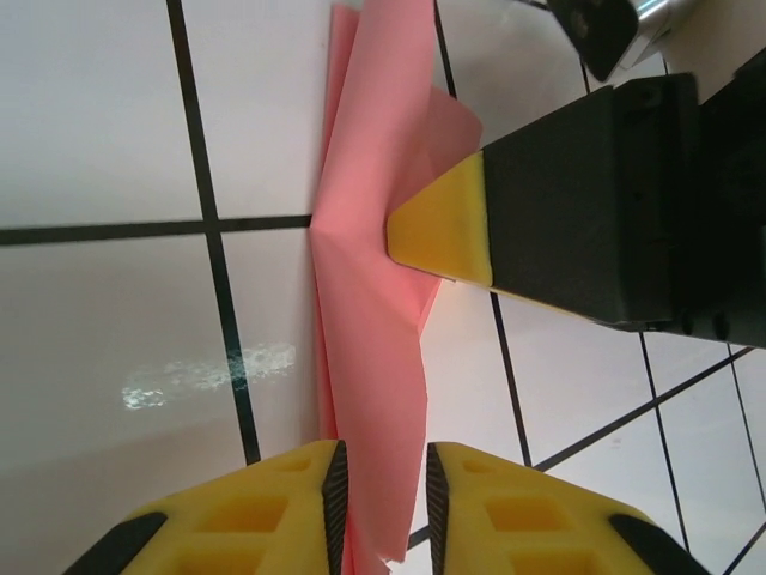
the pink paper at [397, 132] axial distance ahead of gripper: 0.09 metres
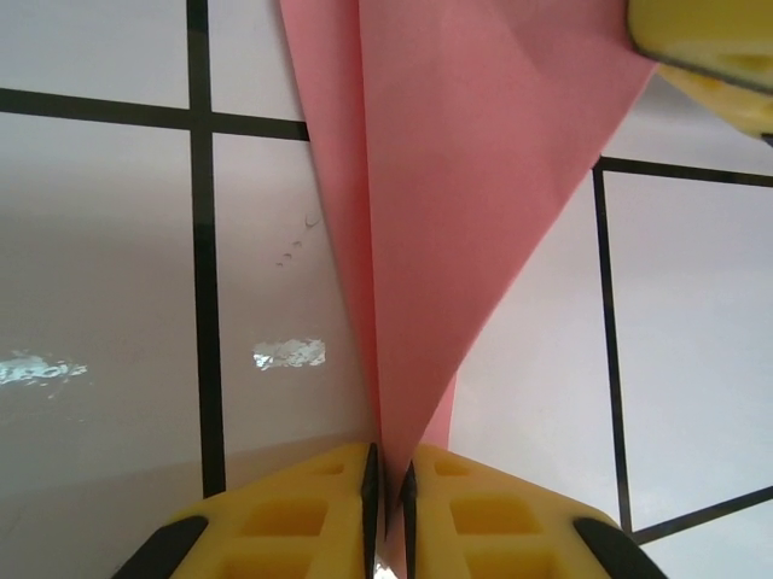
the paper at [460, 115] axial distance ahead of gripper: 0.02 metres
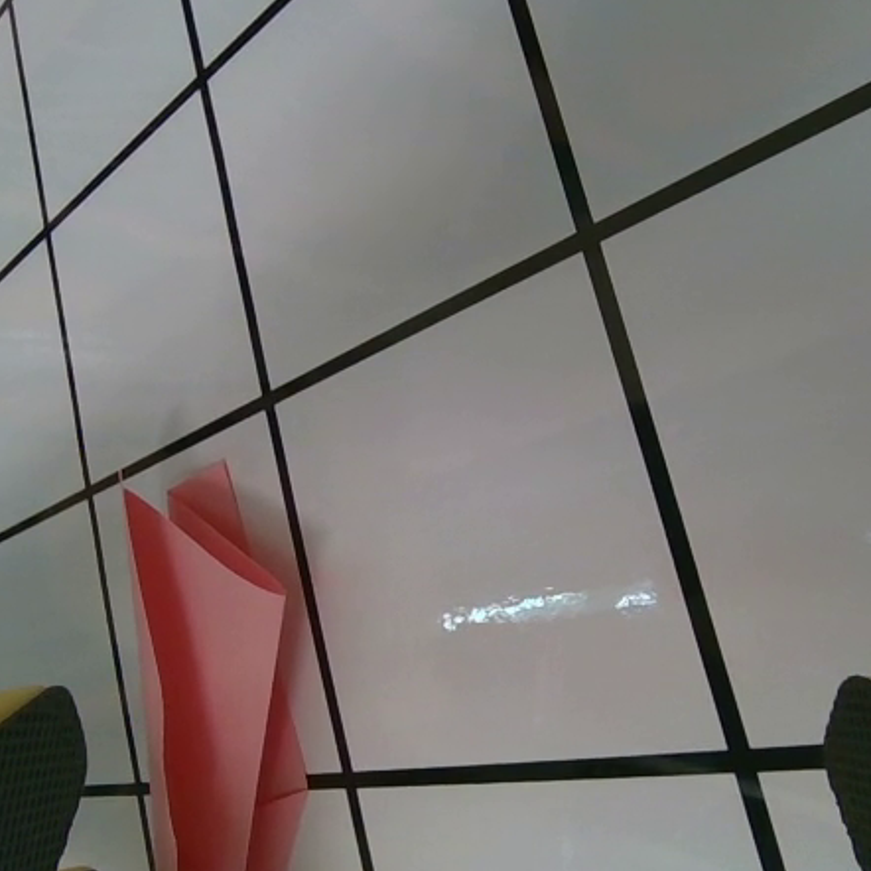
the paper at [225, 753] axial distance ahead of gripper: 0.09 metres
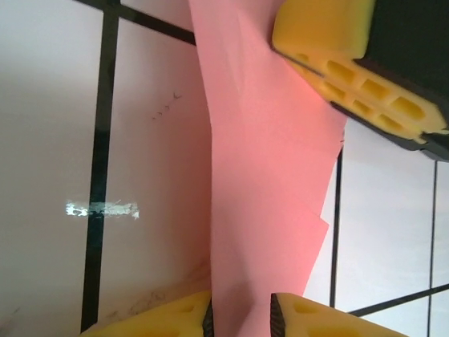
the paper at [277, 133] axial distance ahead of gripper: 0.04 metres
